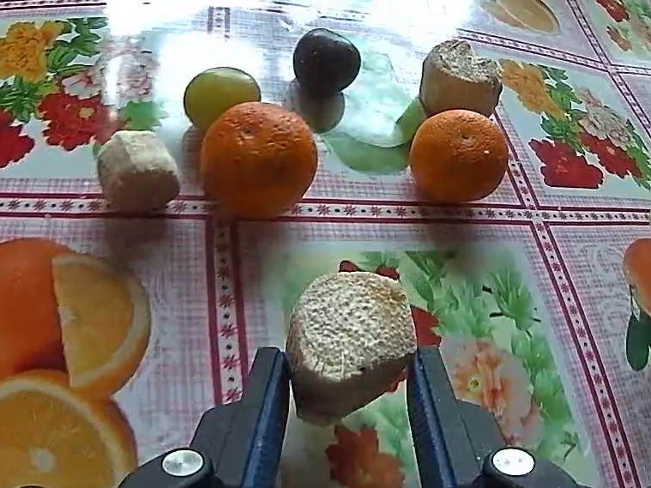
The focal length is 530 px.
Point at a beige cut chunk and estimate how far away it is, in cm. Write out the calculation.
Pixel: (350, 342)
Endpoints: (339, 272), (361, 406)
Apparent span = sqrt((361 - 339)^2 + (406 - 272)^2) = 136 px
Physical span ≈ 3.0 cm
Distance = focal length * physical span / apparent span = 530 * 3.0 / 136 = 11.7 cm
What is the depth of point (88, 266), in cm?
14.4
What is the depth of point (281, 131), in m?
0.153
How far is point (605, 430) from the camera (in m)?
0.156
